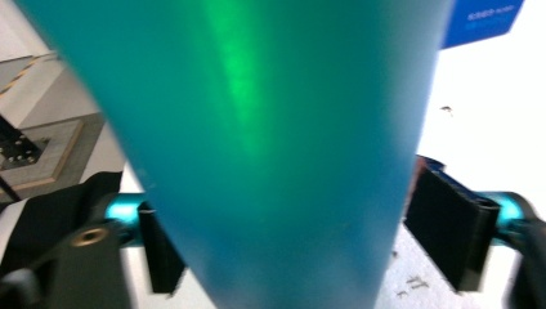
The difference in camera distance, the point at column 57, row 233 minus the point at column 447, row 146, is 2.3 inches.
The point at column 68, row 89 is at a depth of 65.4 inches.
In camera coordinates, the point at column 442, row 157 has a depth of 7.2 inches.
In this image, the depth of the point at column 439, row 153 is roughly 7.3 inches.
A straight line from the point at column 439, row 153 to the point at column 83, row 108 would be 68.3 inches long.
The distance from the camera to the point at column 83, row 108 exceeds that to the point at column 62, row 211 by 48.0 inches.
